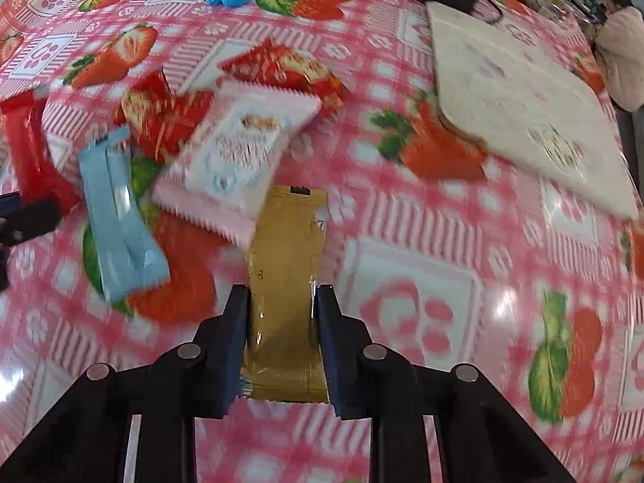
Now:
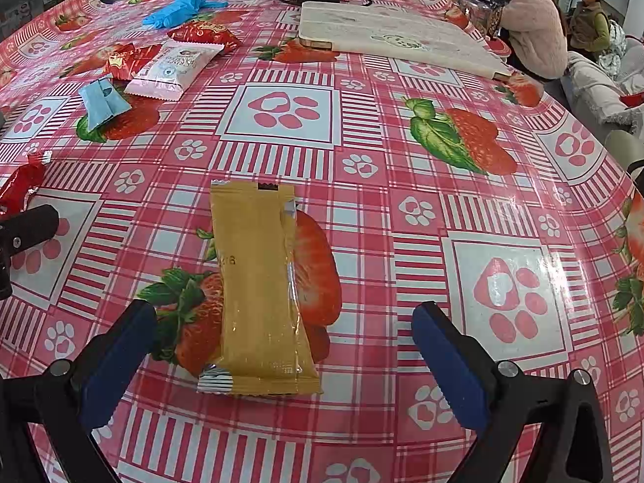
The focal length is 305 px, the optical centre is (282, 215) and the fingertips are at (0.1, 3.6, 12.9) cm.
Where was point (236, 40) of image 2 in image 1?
[341, 88]
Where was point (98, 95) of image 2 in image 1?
[106, 206]
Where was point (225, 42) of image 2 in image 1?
[323, 95]
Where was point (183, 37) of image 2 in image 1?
[252, 77]
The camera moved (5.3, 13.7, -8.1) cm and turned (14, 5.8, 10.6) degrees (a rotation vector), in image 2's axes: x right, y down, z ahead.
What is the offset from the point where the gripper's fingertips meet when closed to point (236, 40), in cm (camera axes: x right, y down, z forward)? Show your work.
Match in image 1: (341, 88)
Lens distortion: too large to triangulate
Depth ≈ 25.6 cm
Right of the camera ≈ -4.4 cm
Down from the camera ≈ -16.9 cm
From the fingertips = (right, down, depth) − fingertips = (-4.4, -16.9, 25.6) − (0.1, 3.6, 12.9) = (-4.5, -20.5, 12.7) cm
Between the fingers? no
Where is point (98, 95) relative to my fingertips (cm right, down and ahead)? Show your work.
Match in image 1: (106, 206)
Lens distortion: too large to triangulate
Depth ≈ 19.4 cm
Right of the camera ≈ -14.4 cm
Down from the camera ≈ -9.4 cm
From the fingertips = (right, down, depth) − fingertips = (-14.4, -9.4, 19.4) − (0.1, 3.6, 12.9) = (-14.5, -13.0, 6.5) cm
Between the fingers? no
